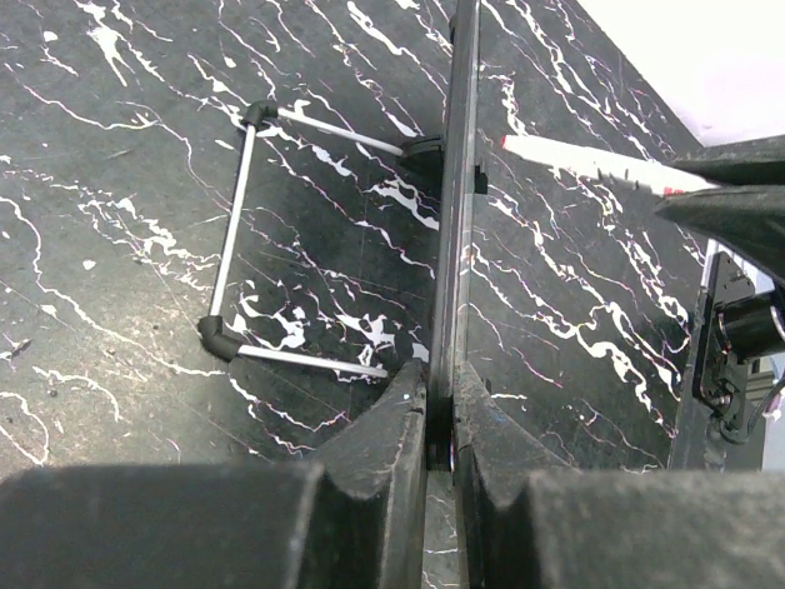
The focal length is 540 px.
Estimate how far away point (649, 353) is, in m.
0.482
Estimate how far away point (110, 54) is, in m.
0.289
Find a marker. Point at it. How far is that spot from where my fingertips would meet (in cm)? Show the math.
Where the fingertips would meet: at (437, 370), depth: about 14.9 cm
Marker: at (594, 163), depth: about 19.7 cm
Ahead = object depth - fingertip depth = 19.7 - 14.9 = 4.8 cm
Right of the fingertips: about 5.6 cm
Down from the fingertips: about -7.0 cm
Total distance = sqrt(ahead^2 + right^2 + down^2) = sqrt(4.8^2 + 5.6^2 + (-7.0)^2) = 10.2 cm
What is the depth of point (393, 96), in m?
0.399
